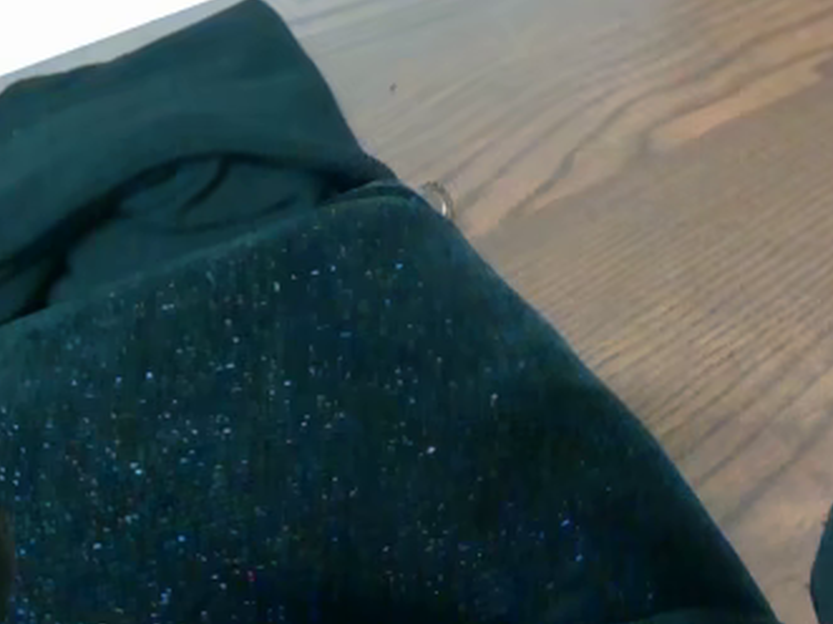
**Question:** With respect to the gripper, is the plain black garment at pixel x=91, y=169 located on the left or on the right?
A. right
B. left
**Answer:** B

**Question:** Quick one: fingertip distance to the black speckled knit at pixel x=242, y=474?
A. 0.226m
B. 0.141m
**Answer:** B

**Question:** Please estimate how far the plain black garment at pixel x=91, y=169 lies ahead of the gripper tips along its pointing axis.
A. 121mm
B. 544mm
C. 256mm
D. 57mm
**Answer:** C

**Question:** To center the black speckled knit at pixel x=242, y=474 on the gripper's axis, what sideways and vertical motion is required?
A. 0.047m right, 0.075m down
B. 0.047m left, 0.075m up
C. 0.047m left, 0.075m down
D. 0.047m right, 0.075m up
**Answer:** C

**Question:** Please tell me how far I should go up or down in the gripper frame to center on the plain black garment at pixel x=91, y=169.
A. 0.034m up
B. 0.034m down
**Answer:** B

